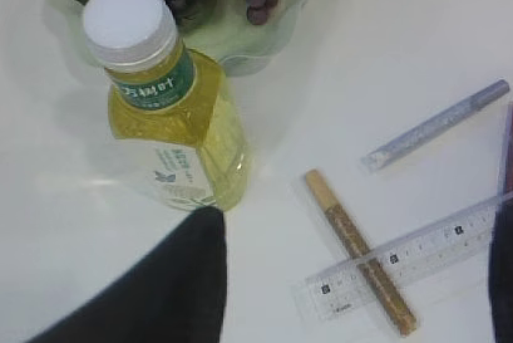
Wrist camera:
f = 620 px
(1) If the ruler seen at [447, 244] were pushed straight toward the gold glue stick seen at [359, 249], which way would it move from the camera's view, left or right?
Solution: Left
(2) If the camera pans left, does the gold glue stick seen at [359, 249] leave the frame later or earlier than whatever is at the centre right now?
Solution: Earlier
